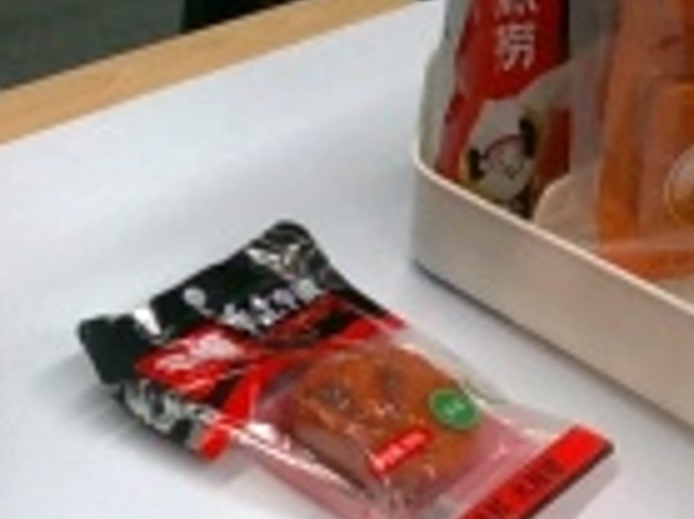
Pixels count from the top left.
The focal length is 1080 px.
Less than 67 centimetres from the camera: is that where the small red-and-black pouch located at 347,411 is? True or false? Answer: true
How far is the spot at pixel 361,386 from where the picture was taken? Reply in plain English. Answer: It's 35.4 centimetres away.
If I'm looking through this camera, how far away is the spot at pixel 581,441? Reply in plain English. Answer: 36.2 centimetres or so.
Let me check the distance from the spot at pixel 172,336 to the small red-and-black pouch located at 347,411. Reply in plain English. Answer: Roughly 7.3 centimetres in a straight line.
